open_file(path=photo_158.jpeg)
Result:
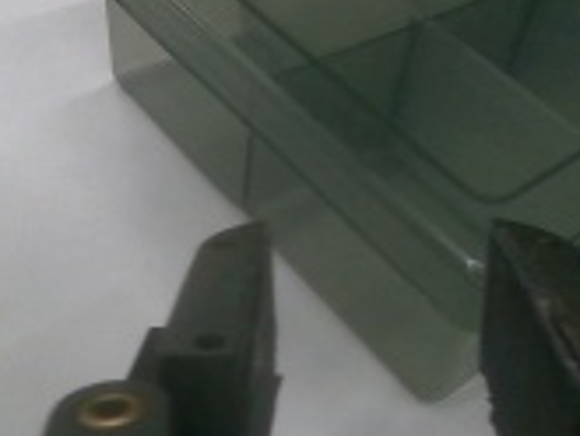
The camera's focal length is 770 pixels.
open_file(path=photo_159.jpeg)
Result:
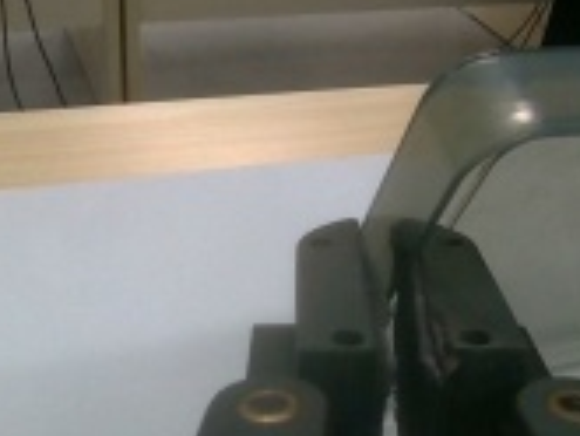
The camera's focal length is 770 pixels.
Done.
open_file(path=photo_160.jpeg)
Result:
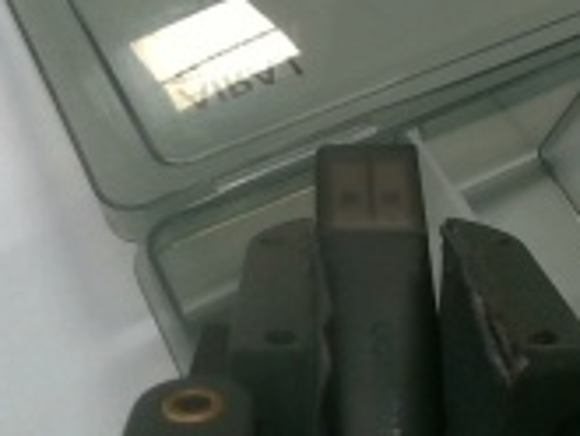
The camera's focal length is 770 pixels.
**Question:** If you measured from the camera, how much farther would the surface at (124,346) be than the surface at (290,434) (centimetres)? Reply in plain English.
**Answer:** Taking the surface at (290,434) as the reference, the surface at (124,346) is farther away by 7.7 centimeters.

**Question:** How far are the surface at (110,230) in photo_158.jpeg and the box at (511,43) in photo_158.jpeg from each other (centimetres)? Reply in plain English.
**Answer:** The surface at (110,230) in photo_158.jpeg and the box at (511,43) in photo_158.jpeg are 11.6 centimeters apart.

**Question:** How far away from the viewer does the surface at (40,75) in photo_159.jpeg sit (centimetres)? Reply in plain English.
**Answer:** Measured from the camera, the surface at (40,75) in photo_159.jpeg is 166.8 centimeters away.

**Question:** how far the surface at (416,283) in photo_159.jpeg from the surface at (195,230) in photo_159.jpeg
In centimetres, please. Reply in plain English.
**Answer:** A straight line from the surface at (416,283) in photo_159.jpeg to the surface at (195,230) in photo_159.jpeg would be 22.8 centimeters long.

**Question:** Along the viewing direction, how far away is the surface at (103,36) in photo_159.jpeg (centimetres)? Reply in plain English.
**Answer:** The depth at the surface at (103,36) in photo_159.jpeg is 146.1 centimeters.

